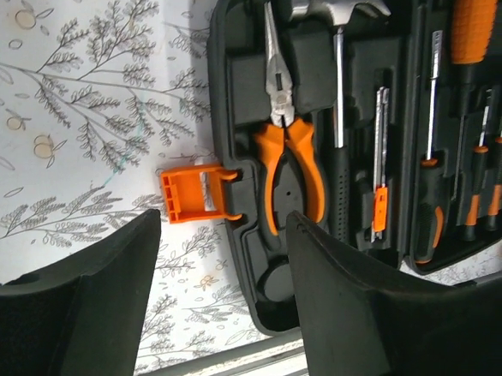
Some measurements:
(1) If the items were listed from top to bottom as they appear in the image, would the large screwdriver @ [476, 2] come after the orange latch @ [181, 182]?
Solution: No
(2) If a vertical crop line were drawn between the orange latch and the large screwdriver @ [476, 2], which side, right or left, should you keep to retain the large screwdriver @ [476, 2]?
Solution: Right
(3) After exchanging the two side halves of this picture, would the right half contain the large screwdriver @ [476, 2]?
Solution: No
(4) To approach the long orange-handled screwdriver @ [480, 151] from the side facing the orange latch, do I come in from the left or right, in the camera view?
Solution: Left
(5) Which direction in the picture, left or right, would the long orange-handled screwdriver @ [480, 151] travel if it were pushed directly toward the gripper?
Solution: Left
